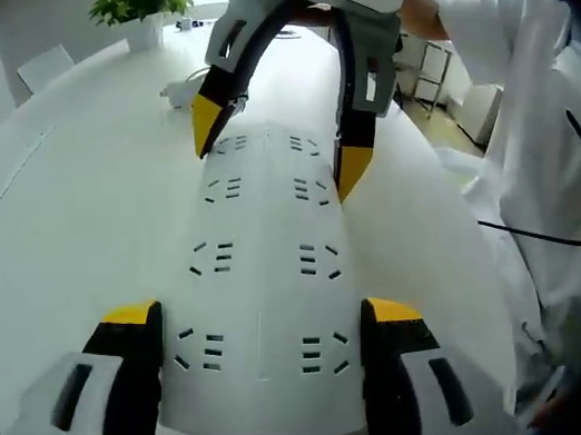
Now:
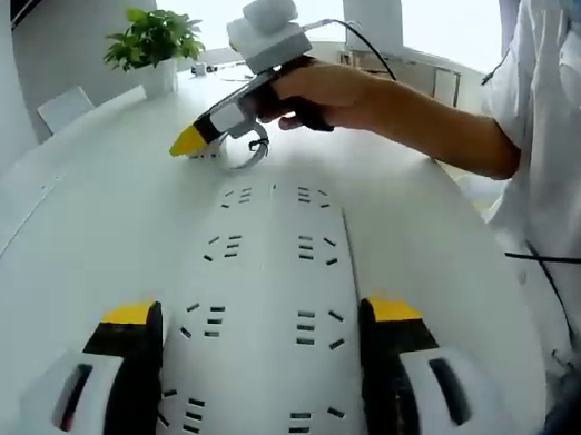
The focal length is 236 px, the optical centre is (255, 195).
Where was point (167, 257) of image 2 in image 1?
[158, 203]
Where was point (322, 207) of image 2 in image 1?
[312, 155]
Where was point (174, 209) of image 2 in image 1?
[163, 158]
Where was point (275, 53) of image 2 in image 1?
moved
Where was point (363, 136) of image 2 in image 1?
hidden
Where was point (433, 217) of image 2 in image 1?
[412, 179]
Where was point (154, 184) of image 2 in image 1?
[142, 134]
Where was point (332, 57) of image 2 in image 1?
hidden
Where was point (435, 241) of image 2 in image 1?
[413, 201]
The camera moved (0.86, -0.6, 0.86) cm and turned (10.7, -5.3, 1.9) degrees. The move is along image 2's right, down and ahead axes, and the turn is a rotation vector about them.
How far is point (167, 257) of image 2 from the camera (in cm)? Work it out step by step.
Match in image 1: (158, 203)
Lens distortion: too large to triangulate
Estimated depth ~ 16.6 cm
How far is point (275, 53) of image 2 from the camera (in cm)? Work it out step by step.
Match in image 1: it moved, so can't triangulate
Estimated depth ~ 18.8 cm
